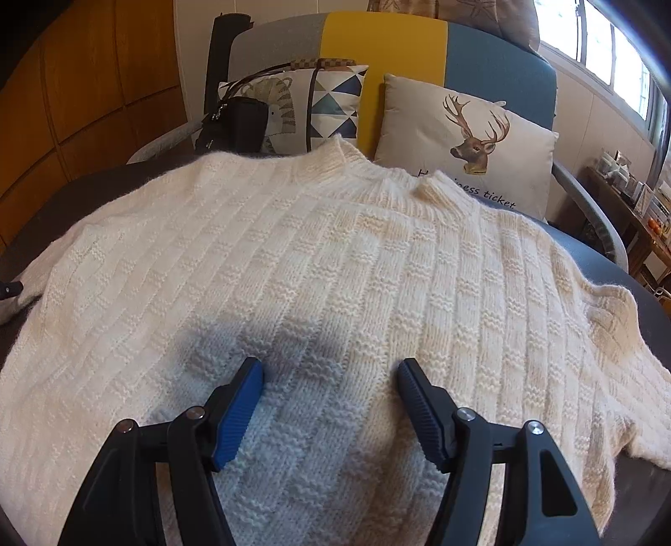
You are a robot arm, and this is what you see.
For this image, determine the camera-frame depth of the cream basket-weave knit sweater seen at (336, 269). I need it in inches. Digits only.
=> 6.1
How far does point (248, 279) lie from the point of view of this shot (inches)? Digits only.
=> 5.9
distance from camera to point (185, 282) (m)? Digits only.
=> 0.149
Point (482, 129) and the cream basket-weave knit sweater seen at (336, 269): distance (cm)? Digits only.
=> 62.0
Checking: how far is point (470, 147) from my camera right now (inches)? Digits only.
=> 19.3
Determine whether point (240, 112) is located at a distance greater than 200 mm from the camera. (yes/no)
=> Yes
